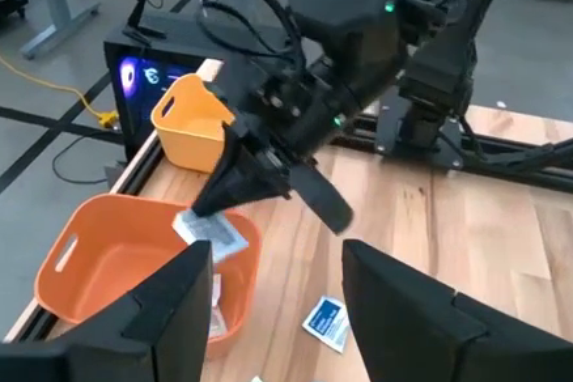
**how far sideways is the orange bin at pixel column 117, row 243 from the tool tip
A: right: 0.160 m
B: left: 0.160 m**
B

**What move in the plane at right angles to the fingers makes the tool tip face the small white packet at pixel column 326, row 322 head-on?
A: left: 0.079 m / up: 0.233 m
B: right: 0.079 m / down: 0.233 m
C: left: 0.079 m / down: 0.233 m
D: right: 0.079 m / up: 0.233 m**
B

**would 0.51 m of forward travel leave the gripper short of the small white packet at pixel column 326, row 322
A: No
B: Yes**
A

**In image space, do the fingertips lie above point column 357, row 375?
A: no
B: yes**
B

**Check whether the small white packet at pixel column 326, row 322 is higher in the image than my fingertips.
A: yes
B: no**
B

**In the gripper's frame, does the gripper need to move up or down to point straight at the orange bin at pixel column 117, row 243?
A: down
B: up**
A

